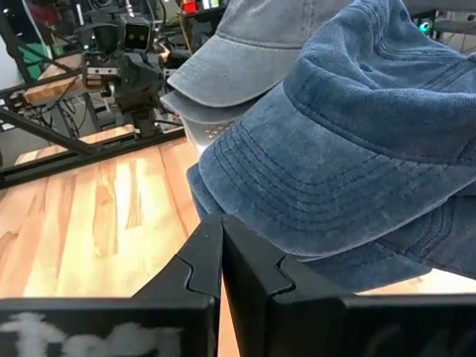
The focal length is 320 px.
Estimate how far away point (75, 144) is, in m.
0.743
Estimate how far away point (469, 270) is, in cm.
19.3
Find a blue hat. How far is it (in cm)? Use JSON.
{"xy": [381, 128], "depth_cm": 16.5}
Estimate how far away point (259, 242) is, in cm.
8.3
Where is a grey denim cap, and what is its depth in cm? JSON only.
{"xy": [242, 60], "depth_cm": 31.7}
